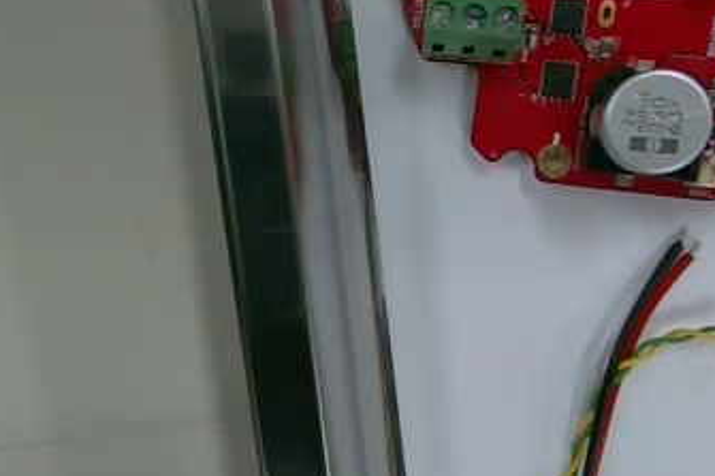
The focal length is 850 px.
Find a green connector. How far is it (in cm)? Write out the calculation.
Pixel: (479, 28)
Edges: (426, 23), (524, 30)
Apparent size = √((524 − 426)² + (30 − 23)²) = 98 px
True size ≈ 1.6 cm
Distance from the camera = focal length × true size ÷ apparent size = 850 × 1.6 ÷ 98 = 13.9 cm
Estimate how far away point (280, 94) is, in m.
0.123
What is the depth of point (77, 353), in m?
0.166
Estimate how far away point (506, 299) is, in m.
0.158
